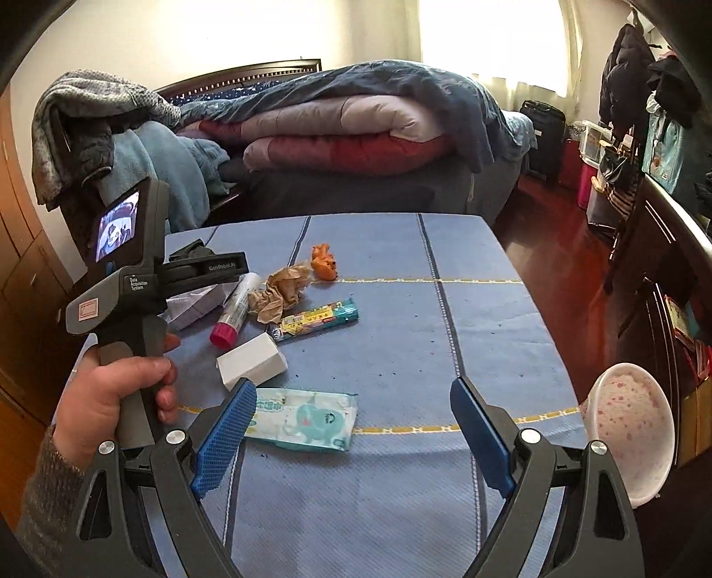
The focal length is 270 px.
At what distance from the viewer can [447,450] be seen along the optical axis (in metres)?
0.156

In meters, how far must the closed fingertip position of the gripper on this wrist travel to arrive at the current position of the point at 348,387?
0.072

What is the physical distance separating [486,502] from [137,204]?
31.2cm

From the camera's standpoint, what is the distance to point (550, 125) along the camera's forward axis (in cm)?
144.3

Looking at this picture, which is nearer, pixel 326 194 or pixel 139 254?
pixel 139 254

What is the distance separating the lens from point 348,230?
0.356 meters

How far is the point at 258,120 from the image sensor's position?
567mm

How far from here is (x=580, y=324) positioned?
0.799 metres

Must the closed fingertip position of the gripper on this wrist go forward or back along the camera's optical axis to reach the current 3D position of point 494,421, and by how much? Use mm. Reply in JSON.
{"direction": "back", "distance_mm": 54}

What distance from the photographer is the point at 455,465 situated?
0.483 ft

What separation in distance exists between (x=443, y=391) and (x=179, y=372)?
230 mm

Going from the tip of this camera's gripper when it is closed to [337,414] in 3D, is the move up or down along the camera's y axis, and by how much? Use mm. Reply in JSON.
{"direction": "down", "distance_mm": 34}

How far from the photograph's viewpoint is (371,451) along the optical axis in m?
0.161

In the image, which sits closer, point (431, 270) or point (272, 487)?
point (272, 487)

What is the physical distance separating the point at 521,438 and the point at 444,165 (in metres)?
0.505

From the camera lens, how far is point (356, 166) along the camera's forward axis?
46.6 cm

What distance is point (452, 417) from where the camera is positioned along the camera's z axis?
0.172 metres

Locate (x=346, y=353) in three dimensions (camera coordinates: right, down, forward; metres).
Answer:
(-0.004, 0.039, 0.219)

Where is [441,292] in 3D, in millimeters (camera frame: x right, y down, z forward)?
(89, -13, 260)

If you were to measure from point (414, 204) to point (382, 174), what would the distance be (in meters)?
0.082

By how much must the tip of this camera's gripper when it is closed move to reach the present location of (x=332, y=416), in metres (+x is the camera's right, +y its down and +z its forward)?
(-0.014, 0.036, 0.039)

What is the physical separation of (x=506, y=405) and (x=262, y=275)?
0.910 ft

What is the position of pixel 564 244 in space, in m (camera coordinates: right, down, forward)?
(1.196, -0.345, 1.163)

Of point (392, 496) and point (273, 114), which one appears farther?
point (273, 114)

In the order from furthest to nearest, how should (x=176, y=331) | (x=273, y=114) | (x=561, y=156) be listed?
(x=561, y=156)
(x=273, y=114)
(x=176, y=331)

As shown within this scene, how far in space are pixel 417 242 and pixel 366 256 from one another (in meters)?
0.069

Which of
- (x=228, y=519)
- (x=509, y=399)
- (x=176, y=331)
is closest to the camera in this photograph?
(x=228, y=519)
